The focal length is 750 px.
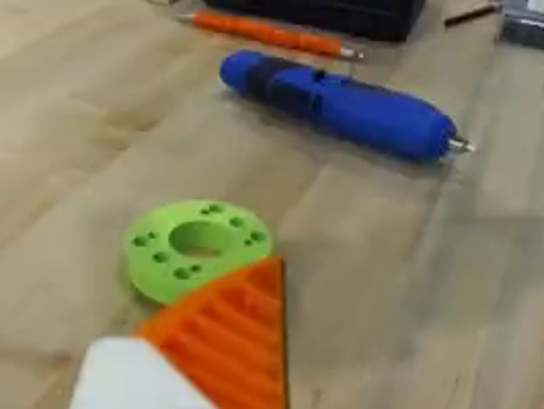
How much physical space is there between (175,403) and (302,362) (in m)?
0.26

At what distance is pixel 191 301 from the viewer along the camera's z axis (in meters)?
0.17

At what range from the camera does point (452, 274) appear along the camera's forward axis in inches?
18.31

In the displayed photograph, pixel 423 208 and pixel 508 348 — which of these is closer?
pixel 508 348

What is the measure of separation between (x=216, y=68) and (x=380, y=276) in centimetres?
31.8

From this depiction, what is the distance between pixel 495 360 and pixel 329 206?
0.542ft

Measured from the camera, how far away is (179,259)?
424 millimetres

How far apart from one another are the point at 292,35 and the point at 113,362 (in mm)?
639

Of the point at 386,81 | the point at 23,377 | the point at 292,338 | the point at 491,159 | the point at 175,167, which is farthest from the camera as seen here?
the point at 386,81

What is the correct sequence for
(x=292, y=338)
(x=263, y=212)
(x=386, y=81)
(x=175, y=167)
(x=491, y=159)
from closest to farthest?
(x=292, y=338), (x=263, y=212), (x=175, y=167), (x=491, y=159), (x=386, y=81)

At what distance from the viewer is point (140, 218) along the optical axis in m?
0.46

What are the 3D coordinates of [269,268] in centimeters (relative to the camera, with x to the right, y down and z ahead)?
(0.0, 1.5, 17.9)

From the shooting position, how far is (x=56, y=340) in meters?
0.39

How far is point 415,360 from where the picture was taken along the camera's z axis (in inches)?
15.71

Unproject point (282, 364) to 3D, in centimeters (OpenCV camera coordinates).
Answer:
(0.2, 3.5, 16.0)

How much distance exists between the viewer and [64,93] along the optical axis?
2.081 feet

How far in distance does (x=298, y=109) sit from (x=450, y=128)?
12.5cm

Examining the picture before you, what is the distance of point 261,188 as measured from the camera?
0.53 m

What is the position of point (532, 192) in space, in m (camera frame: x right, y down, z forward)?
(0.196, -0.009, 0.558)

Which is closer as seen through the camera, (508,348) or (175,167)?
(508,348)

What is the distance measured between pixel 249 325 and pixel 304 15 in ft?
2.22

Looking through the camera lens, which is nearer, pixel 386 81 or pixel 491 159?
pixel 491 159

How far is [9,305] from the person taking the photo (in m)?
0.41
